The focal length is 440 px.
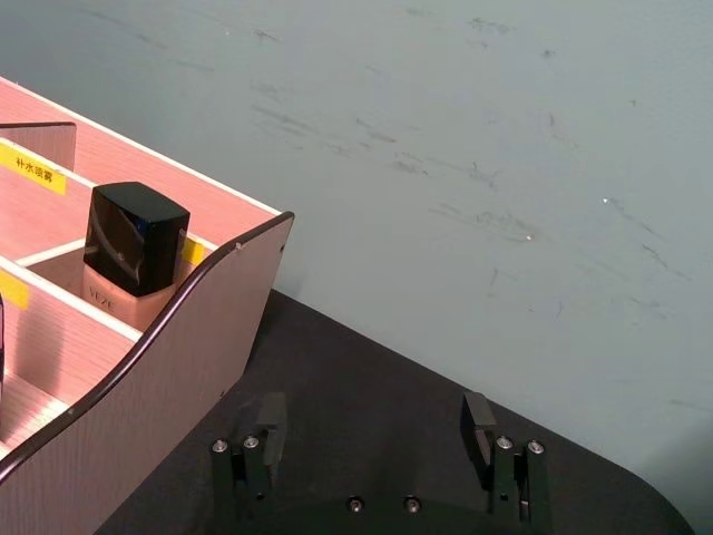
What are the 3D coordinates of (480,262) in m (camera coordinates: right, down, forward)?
(0.113, -0.005, 0.388)

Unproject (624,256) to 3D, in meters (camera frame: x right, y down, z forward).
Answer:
(0.217, -0.009, 0.348)

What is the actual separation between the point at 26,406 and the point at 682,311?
44.6 cm

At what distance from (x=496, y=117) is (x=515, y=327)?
18.3 centimetres

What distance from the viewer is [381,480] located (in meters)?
0.29

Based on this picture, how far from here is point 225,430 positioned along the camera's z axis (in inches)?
11.11

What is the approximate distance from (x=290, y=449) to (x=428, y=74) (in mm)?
299

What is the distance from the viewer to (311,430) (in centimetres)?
30.8

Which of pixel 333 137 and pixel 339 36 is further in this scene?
pixel 333 137

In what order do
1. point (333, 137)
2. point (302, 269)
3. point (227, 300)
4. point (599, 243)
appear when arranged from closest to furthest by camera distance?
point (227, 300), point (599, 243), point (333, 137), point (302, 269)

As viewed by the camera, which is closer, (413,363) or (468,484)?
(468,484)

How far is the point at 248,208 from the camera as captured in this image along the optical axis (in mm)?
273

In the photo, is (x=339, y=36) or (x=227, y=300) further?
(x=339, y=36)

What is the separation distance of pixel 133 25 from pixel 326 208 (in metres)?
0.25

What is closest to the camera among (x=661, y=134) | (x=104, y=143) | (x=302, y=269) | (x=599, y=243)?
(x=104, y=143)

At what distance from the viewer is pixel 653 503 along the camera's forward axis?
14.12 inches

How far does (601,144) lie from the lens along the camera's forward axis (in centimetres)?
32.7

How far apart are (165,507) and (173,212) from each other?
0.512 feet

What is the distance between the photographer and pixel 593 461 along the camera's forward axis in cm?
37.8

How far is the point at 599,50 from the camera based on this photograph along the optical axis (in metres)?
0.31

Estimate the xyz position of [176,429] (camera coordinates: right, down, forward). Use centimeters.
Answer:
(-10.1, 9.2, 24.9)

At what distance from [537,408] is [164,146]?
45.3cm

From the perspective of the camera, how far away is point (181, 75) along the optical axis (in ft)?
1.36
